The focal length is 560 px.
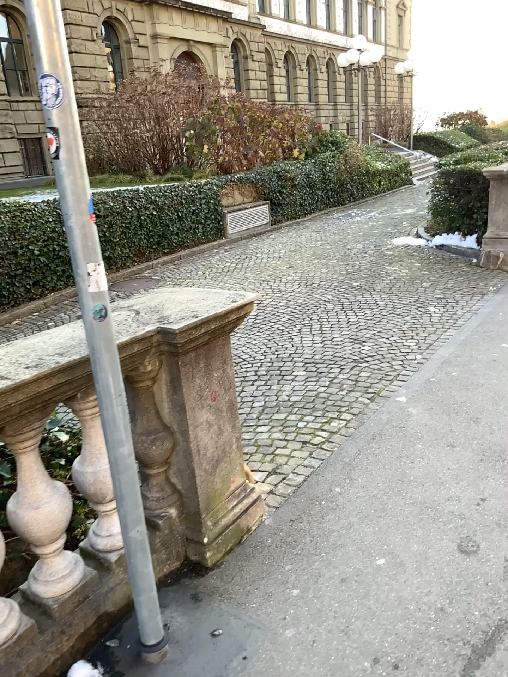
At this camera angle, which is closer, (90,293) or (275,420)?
(90,293)

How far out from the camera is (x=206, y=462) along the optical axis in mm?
2312

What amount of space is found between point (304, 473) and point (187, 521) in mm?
873

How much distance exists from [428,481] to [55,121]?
239 centimetres

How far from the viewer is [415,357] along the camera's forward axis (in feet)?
14.9

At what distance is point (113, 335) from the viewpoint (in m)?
1.78

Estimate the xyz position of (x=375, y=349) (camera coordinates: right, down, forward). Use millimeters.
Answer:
(1042, 153, 4758)

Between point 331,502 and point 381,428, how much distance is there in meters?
0.88

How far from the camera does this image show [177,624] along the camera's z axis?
6.56 ft

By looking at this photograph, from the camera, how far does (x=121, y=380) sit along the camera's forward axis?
207cm

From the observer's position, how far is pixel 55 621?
181 centimetres

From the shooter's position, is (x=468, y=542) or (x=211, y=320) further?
(x=468, y=542)

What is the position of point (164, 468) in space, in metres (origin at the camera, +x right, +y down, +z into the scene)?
(-0.34, 0.53, 2.17)

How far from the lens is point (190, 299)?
7.02 ft

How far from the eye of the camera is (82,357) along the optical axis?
1.63 metres

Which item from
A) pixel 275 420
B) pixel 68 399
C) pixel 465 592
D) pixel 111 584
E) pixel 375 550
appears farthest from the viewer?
pixel 275 420

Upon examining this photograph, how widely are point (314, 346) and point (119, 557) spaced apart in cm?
320

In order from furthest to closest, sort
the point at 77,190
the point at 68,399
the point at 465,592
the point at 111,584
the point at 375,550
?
the point at 375,550, the point at 465,592, the point at 111,584, the point at 68,399, the point at 77,190

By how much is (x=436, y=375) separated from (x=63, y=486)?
3048mm

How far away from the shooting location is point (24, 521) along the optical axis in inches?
68.4

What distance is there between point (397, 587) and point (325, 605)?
0.30 m

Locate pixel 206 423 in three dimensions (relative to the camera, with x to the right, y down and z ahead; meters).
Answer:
(-0.19, 0.37, 2.27)

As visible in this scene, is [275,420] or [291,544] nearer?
[291,544]
